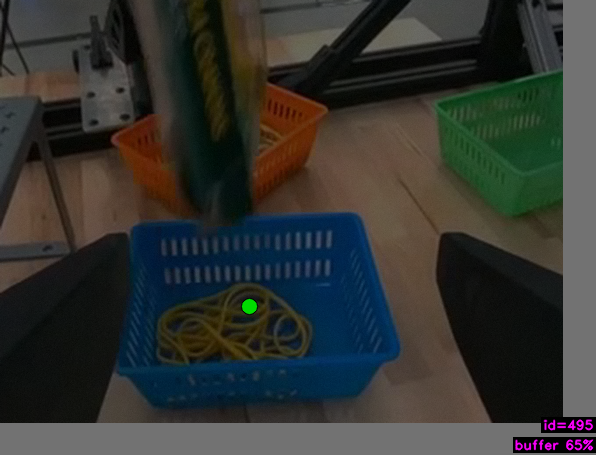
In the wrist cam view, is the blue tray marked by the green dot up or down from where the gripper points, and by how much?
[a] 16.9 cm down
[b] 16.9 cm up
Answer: [a] 16.9 cm down
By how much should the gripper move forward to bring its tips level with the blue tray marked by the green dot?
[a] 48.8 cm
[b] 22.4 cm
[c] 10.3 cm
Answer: [b] 22.4 cm
